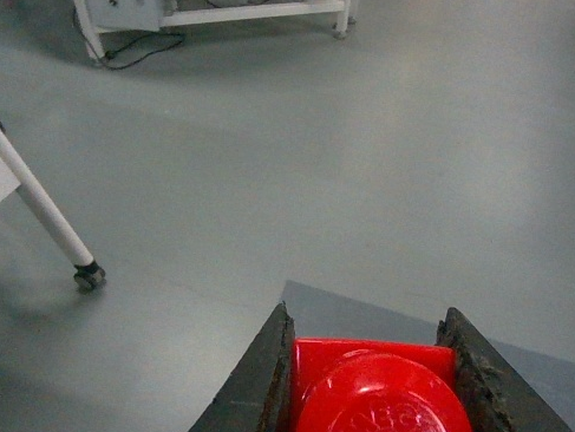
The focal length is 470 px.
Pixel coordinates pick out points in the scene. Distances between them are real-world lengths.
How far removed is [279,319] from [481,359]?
1.50 inches

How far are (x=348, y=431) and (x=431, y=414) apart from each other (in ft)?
0.040

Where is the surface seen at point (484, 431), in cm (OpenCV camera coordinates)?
(2.9, 3.1, 6.7)

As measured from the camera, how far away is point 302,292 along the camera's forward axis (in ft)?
4.075

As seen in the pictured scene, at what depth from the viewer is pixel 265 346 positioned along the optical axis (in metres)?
0.084

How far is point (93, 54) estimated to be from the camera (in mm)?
1942

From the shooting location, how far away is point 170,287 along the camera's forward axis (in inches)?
48.88

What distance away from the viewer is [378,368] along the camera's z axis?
7.6 centimetres

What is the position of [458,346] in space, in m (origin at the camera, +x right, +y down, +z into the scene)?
(0.030, 0.023, 0.082)

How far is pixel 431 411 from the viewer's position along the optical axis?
0.220 feet

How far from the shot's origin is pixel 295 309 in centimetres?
120.0

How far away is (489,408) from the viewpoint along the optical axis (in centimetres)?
6.9

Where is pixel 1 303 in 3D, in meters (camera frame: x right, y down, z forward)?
(-0.697, 0.216, 1.207)

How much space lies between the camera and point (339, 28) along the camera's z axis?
2.272m
